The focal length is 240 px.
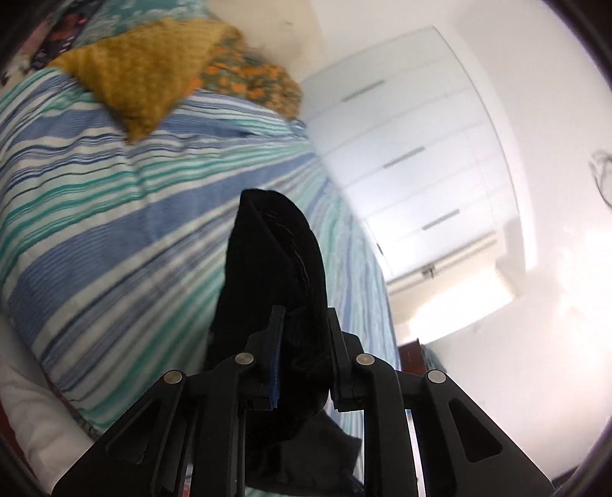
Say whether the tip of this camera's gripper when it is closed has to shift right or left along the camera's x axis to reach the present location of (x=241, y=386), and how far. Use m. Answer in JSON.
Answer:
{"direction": "left", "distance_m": 0.020}

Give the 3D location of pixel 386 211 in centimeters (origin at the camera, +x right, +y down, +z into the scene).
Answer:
(81.1, -42.1, 230.6)

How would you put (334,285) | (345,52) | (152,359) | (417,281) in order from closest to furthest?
(152,359), (334,285), (345,52), (417,281)

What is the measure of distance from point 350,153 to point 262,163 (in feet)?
5.452

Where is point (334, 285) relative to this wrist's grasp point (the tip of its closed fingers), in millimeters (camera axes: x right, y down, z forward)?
(95, 77, 675)

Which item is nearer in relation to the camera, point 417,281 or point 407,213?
point 407,213

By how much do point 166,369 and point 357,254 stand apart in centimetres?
136.8

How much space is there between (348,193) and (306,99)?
102.5 cm

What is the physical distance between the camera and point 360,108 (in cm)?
190.8

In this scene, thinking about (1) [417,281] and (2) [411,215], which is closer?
(2) [411,215]

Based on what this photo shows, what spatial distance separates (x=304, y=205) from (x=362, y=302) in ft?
1.632

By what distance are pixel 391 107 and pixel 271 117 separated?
5.364 ft

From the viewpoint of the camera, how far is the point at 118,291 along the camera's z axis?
0.181 meters

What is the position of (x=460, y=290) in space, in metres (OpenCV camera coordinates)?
(2.162, 0.524, 2.817)

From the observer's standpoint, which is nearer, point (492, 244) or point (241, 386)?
point (241, 386)

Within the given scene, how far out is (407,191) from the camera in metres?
2.187

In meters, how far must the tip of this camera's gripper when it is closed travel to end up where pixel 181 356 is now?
0.179

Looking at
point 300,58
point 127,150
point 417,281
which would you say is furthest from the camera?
point 417,281

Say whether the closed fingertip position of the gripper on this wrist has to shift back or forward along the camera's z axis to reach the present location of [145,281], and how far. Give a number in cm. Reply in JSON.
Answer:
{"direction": "forward", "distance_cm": 8.8}

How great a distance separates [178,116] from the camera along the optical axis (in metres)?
0.356

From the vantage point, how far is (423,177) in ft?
6.900

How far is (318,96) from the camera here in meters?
1.897

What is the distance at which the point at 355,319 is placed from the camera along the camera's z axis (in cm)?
84.0

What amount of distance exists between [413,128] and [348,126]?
2.101 feet

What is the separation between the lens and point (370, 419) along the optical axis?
2.00 inches

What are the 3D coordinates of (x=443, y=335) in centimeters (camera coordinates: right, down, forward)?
(180.8, 108.2, 263.5)

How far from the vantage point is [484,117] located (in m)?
1.671
